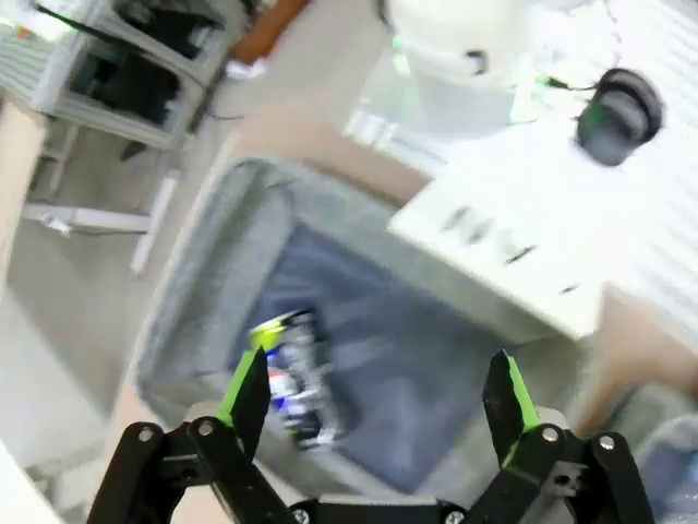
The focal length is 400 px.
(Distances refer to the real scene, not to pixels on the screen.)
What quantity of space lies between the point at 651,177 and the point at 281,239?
42.7 centimetres

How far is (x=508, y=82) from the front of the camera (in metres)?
0.327

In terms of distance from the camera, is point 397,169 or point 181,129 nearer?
point 397,169

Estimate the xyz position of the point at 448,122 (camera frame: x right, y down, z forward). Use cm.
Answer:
(10.8, -15.7, 40.0)

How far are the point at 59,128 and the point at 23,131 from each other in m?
1.217

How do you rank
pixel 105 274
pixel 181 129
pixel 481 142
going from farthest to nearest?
pixel 105 274, pixel 181 129, pixel 481 142

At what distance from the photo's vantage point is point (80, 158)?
5.634 ft

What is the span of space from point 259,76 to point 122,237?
0.905m

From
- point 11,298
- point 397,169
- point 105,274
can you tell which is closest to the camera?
point 397,169

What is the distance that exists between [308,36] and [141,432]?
4.947 ft

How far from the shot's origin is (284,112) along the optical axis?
0.352 m

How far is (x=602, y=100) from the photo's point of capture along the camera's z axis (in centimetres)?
31.5

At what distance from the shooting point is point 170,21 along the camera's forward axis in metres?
1.274

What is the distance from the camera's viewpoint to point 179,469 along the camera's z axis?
89 mm

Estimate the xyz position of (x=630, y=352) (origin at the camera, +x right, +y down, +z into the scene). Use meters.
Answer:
(0.228, 0.068, 0.258)

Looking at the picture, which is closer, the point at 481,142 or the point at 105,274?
the point at 481,142

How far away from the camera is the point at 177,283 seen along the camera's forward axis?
0.916ft

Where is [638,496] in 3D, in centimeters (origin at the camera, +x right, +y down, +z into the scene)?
(6.9, 5.5, 6.4)

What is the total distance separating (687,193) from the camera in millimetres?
346

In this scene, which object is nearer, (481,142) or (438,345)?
(438,345)

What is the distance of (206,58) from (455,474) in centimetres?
153.2

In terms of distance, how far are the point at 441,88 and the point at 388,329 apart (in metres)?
0.223

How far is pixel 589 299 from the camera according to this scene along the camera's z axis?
199 millimetres
